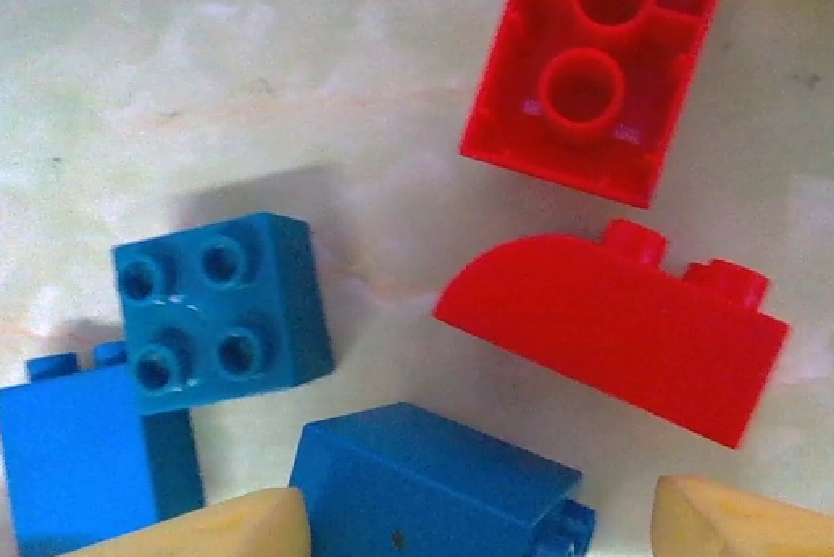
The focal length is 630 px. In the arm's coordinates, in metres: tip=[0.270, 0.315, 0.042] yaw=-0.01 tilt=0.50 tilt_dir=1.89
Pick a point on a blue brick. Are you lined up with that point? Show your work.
Blue brick: at (431, 522)
Spot straight below the gripper: (479, 512)
Error right in the image ≈ -0.005 m
Error up in the image ≈ 0.001 m
Image right, in the arm's axes = (cos(yaw), sin(yaw)) = (cos(-0.01), sin(-0.01)) = (1.000, -0.010)
Image up, in the arm's axes = (-sin(yaw), cos(yaw)) = (0.010, 1.000)
Move = error right × image right + error up × image up = -0.005 × (1.000, -0.010) + 0.001 × (0.010, 1.000) = (-0.005, 0.001) m
Target = tip + move = (0.270, 0.315) + (-0.005, 0.001) = (0.265, 0.316) m
Distance to move = √((-0.005)² + 0.001²) = 0.005 m
Lined up (within 0.02 m)? 0.005 < 0.02, so yes
